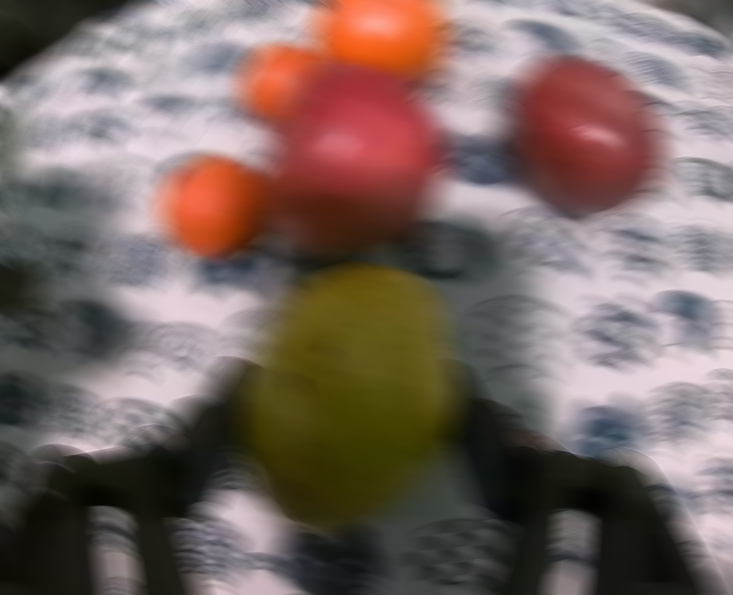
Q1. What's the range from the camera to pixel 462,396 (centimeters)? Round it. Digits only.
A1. 10

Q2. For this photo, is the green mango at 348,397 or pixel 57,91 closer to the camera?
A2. green mango at 348,397

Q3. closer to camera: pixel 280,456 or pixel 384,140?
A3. pixel 280,456

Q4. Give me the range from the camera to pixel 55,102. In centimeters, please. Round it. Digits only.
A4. 17

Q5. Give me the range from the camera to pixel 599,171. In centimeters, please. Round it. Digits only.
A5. 11

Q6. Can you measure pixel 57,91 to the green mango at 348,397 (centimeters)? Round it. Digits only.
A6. 32

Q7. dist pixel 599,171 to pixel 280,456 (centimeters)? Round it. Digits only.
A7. 14

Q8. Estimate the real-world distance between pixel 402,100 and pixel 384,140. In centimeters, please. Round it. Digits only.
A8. 2

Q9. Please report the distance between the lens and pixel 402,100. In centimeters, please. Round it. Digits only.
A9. 11

